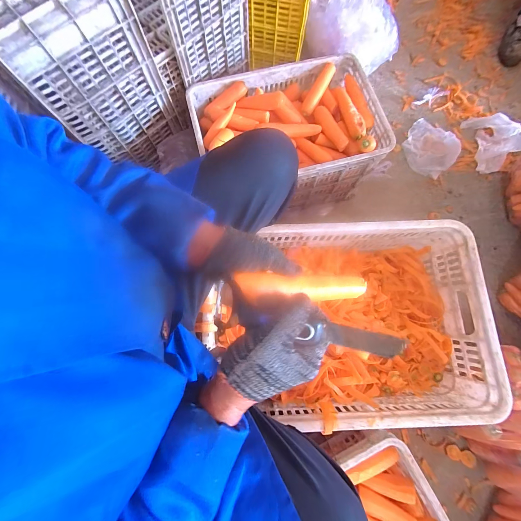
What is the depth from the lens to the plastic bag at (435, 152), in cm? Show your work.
Edges: (407, 133), (458, 158)
Actual span parallel to the image plane ≈ 21.8 cm
Apparent span = √((458 - 407)² + (158 - 133)²) = 57 px
Focal length ≈ 250 px
Depth = focal length × actual span / apparent span = 250 × 21.8 / 57 = 95.6 cm
